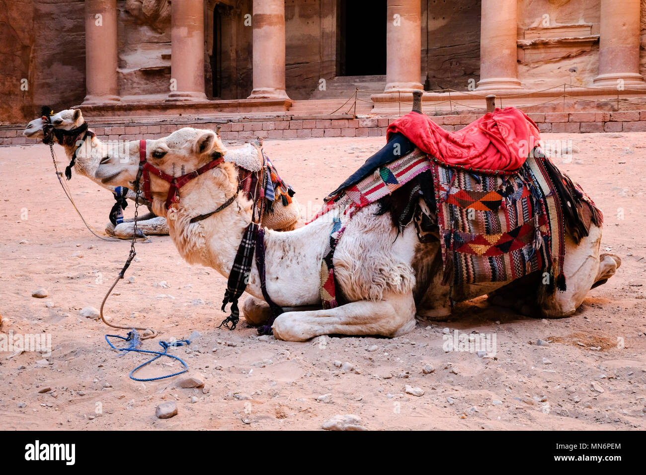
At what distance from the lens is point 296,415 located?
3.23 meters

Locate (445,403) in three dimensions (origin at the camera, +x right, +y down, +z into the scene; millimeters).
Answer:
(624, 847, 3414)

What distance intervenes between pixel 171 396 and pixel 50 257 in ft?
16.4

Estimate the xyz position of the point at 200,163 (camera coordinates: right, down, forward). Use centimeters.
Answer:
(-79, -47, 430)

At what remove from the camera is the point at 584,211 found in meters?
4.84

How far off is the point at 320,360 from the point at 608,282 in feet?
10.8

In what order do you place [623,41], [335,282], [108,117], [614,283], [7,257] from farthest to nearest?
[108,117] > [623,41] > [7,257] > [614,283] > [335,282]

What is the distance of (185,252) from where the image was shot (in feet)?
14.2

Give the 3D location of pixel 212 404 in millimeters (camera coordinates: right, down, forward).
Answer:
(-556, 842, 3383)

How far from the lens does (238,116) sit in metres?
20.5

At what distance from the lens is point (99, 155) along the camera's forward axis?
5289mm

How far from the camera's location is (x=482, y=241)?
448cm

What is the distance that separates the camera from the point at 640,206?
9.12 meters

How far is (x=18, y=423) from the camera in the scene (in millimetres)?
3174

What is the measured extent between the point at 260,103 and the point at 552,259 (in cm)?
1705

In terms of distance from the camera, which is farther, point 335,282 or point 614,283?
point 614,283

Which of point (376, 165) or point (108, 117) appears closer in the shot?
point (376, 165)

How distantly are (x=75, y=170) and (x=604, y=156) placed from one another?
32.5ft

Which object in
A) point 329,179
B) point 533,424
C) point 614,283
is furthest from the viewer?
point 329,179

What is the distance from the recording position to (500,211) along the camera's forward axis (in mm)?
4539

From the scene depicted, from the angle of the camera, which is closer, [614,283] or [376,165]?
[376,165]

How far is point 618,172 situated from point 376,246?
8176 millimetres

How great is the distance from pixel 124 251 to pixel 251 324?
4033 millimetres
